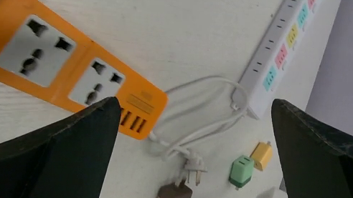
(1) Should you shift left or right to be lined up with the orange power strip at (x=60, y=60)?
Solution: Left
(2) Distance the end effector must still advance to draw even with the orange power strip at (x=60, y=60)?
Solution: 3.4 cm
